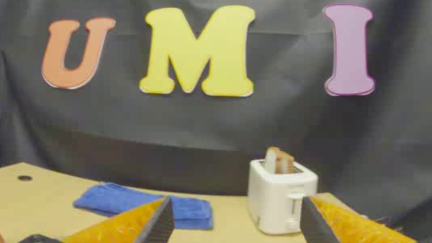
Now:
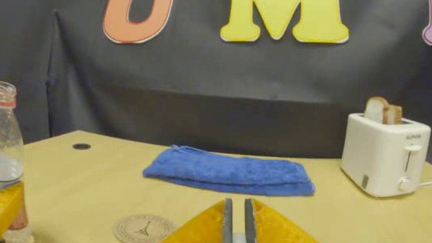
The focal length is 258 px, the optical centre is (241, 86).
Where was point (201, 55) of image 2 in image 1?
[123, 104]
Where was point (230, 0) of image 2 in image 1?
[149, 53]
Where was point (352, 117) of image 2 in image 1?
[253, 164]
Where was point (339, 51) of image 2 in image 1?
[244, 103]
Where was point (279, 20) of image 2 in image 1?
[190, 75]
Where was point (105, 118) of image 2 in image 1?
[45, 154]
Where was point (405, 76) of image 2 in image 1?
[306, 125]
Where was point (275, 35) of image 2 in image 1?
[186, 88]
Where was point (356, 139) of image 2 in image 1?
[255, 183]
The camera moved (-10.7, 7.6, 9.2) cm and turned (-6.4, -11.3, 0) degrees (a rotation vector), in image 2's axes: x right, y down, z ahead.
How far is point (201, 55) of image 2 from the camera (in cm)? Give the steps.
In image 1: (123, 104)
Lens distortion: too large to triangulate
Depth ≈ 74.3 cm
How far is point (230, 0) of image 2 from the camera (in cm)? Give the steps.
In image 1: (149, 53)
Lens distortion: too large to triangulate
Depth ≈ 73.5 cm
